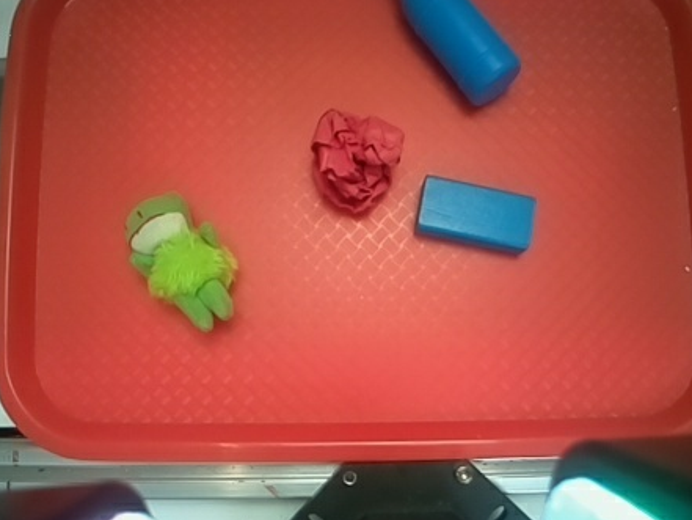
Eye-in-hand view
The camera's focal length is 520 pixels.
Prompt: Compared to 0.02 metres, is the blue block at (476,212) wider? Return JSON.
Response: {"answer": true}

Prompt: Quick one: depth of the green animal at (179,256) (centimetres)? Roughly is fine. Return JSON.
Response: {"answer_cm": 25}

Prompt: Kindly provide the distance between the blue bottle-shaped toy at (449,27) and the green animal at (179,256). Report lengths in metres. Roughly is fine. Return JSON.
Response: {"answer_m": 0.19}

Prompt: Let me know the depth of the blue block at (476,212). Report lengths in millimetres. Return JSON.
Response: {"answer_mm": 285}

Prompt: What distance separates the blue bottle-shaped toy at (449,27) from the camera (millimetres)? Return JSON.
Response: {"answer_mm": 276}

